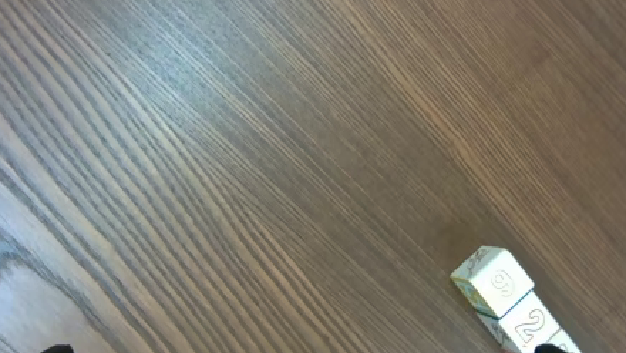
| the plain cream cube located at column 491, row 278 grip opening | 4 cm. |
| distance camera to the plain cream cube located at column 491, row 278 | 27 cm. |
